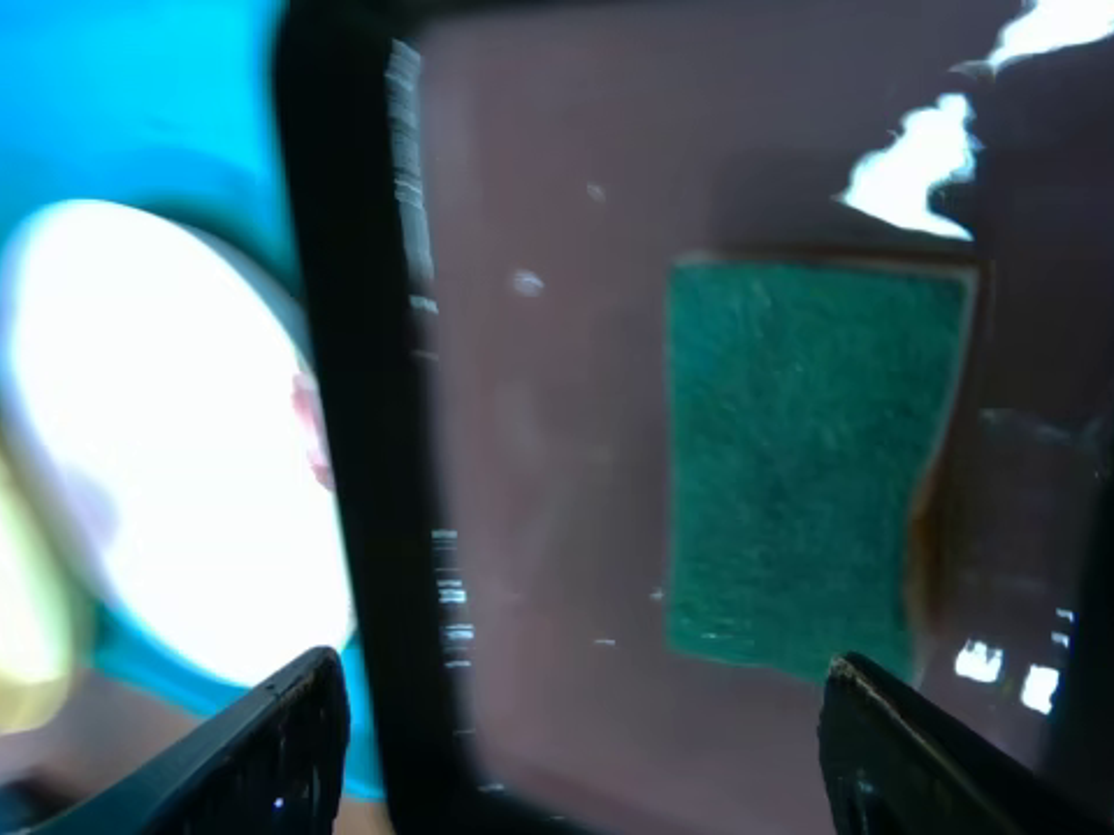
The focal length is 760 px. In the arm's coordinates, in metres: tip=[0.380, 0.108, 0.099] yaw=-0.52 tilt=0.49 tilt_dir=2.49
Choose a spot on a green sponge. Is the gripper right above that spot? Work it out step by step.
Green sponge: at (808, 465)
Spot straight below the gripper: (756, 464)
Gap right in the picture ≈ 0.011 m
Gap up in the picture ≈ 0.001 m
Picture right, in the arm's axes = (cos(yaw), sin(yaw)) = (cos(-0.52), sin(-0.52)) = (0.868, -0.497)
Picture up, in the arm's axes = (-sin(yaw), cos(yaw)) = (0.497, 0.868)
Move = gap right × picture right + gap up × picture up = 0.011 × (0.868, -0.497) + 0.001 × (0.497, 0.868) = (0.010, -0.005) m
New position = tip + move = (0.380, 0.108) + (0.010, -0.005) = (0.390, 0.103) m
Length of the move = √(0.010² + (-0.005)²) = 0.011 m
Lined up (within 0.02 m)? 0.011 < 0.02, so yes
